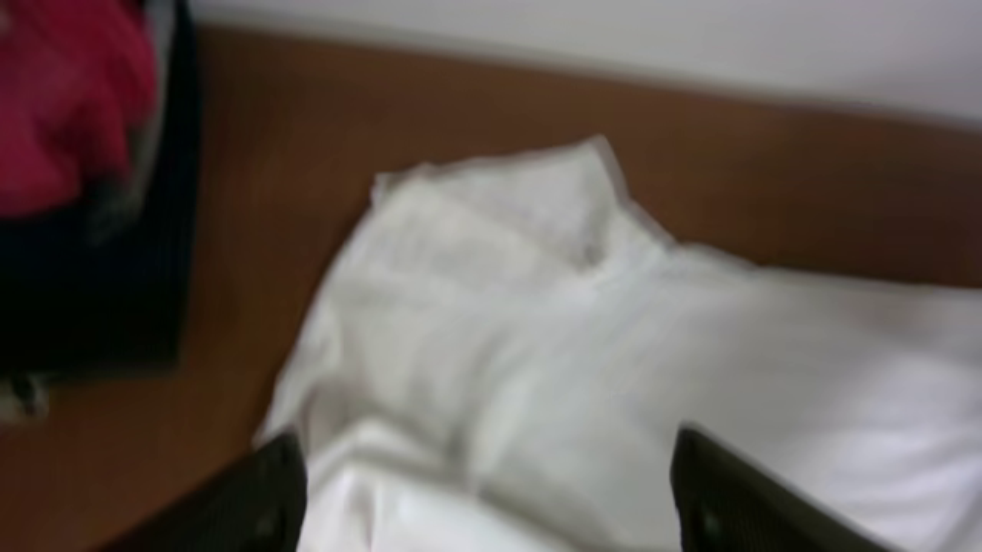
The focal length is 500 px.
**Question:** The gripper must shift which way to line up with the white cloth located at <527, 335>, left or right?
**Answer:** Right, I think.

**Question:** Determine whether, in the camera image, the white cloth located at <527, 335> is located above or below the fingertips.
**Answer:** In the camera image, the white cloth located at <527, 335> is above the fingertips.

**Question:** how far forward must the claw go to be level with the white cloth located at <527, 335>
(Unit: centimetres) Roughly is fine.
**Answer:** 21 centimetres ahead.

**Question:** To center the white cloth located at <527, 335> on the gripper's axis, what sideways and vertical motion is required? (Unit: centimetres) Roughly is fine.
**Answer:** Move the gripper 2 centimetres right and 11 centimetres down.

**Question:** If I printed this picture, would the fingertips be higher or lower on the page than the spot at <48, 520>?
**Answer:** The fingertips are higher in the picture.

